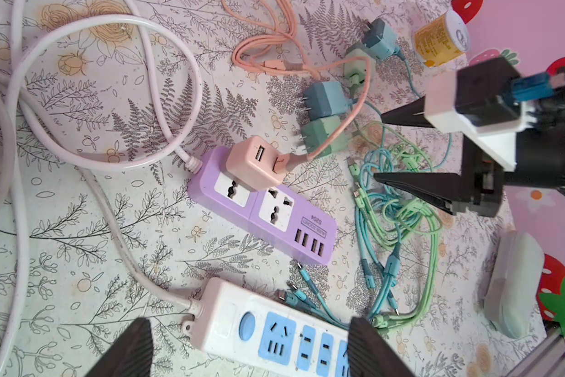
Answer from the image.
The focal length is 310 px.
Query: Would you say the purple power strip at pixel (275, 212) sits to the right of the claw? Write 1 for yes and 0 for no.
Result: 1
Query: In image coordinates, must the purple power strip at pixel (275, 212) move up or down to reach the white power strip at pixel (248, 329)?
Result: Down.
